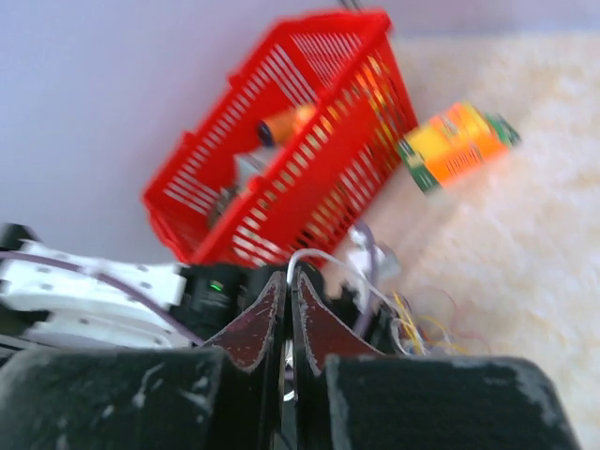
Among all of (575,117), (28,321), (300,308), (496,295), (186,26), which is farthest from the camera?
(186,26)

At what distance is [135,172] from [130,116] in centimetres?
11.0

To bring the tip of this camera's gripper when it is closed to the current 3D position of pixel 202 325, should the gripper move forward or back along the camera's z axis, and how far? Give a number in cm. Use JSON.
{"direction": "forward", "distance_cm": 23.6}

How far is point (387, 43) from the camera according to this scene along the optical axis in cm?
51.0

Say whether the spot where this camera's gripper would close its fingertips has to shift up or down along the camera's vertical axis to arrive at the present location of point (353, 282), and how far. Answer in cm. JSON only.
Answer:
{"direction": "down", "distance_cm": 4.4}

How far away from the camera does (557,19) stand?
59.7 cm

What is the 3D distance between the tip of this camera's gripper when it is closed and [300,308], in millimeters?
48

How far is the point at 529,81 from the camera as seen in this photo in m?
0.59

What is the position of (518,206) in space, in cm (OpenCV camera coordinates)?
(30.1, -2.9, 50.1)

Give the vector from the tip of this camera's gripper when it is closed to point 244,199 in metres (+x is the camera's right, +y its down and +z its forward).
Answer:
(-0.068, -0.057, 0.326)

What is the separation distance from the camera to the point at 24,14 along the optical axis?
1.855 ft

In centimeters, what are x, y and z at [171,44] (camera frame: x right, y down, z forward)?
(-24.5, -34.9, 69.2)

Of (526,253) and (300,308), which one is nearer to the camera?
(300,308)

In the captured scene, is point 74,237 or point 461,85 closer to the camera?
point 461,85

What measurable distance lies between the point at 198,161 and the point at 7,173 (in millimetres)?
320

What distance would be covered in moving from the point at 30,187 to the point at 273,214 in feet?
1.51

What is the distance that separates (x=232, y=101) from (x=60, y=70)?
291 millimetres

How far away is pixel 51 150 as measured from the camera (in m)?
0.64

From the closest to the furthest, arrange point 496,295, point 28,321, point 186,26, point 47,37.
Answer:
point 28,321
point 496,295
point 47,37
point 186,26

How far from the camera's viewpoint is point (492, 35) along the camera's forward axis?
2.248 feet

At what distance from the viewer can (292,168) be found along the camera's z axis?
1.681 ft

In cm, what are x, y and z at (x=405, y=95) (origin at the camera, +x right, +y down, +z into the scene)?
(16.9, -21.2, 58.4)

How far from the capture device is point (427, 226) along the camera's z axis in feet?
1.88

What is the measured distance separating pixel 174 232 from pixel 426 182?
1.330ft

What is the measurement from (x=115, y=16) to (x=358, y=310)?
63.7 cm

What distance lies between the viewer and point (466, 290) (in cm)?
49.0

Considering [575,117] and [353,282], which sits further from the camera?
[575,117]
